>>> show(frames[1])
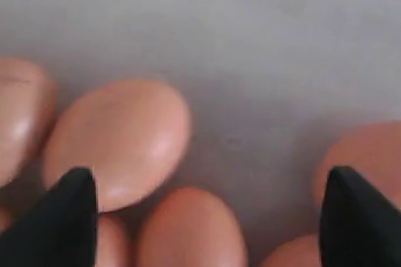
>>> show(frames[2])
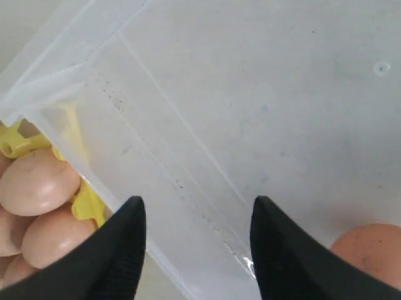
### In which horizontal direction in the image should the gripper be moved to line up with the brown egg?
left

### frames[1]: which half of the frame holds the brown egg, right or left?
left

